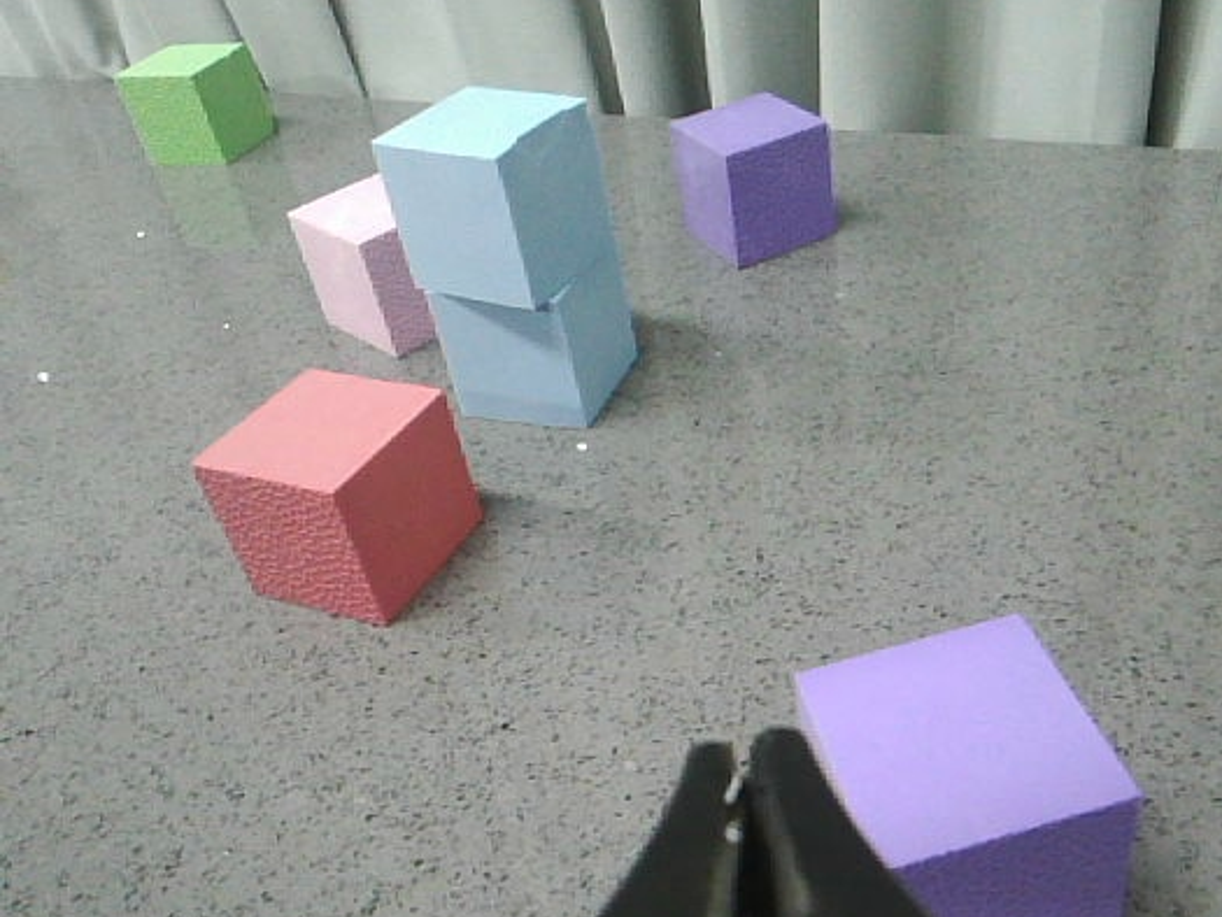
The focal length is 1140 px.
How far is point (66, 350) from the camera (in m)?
0.585
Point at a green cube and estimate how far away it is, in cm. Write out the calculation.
Position in the image: (194, 96)
Edges: (137, 132), (260, 75)
Size in pixels = sqrt((260 - 137)^2 + (132 - 75)^2) = 136 px
Real size ≈ 8.8 cm
Distance from the camera = focal length * real size / size in pixels = 1140 * 8.8 / 136 = 73.8 cm
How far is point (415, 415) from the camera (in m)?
0.396
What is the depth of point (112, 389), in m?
0.551
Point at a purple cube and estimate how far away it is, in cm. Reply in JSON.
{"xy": [955, 741], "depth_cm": 26.3}
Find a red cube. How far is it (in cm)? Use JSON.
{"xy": [338, 489], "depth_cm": 36.7}
